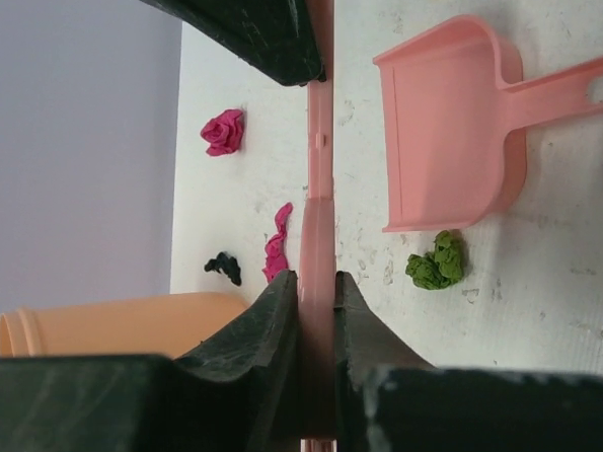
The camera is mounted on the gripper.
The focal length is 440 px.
* **the surface at (429, 275) camera range (cm):** 31.2
* **which farther the surface at (529, 86) or the surface at (446, 215):** surface at (446, 215)
* **the surface at (209, 22) range from camera (cm):** 12.0
* **which nearer the surface at (508, 165) or the surface at (450, 255):** surface at (508, 165)
* **3D distance between the surface at (429, 275) and the surface at (450, 255) (cm):** 2.1
